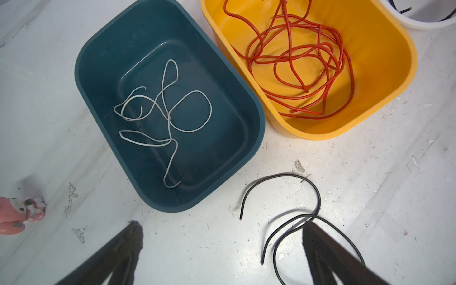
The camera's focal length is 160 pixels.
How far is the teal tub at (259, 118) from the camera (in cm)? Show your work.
Real size ≈ 16.4 cm
Edges: (110, 147), (224, 56)
Size in pixels = √((224 − 110)² + (147 − 56)²) = 146 px
Depth = focal length × real size ÷ size in pixels = 160 × 16.4 ÷ 146 = 18.0 cm
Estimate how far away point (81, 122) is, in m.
0.270
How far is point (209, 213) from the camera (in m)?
0.227
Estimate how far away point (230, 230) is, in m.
0.221
